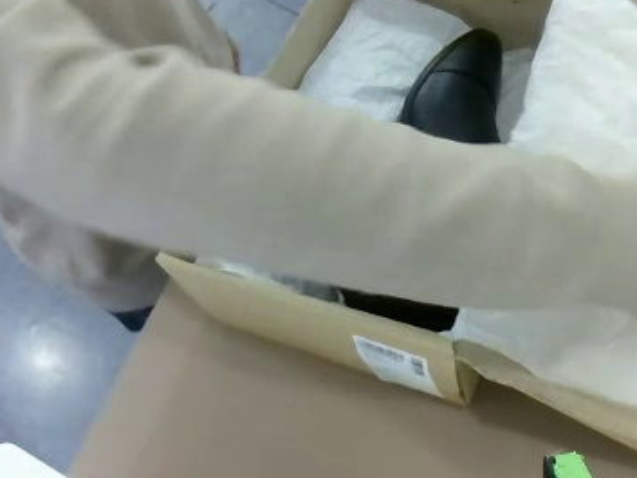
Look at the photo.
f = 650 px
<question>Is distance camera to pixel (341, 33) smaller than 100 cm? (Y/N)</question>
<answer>Y</answer>
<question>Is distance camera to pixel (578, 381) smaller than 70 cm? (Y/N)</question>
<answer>Y</answer>
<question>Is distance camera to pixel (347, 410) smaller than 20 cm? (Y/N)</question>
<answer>N</answer>
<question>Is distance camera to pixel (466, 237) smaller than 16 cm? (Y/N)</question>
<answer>N</answer>
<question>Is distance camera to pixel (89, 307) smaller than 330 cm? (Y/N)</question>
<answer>Y</answer>
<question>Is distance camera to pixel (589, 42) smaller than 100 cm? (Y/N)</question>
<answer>Y</answer>
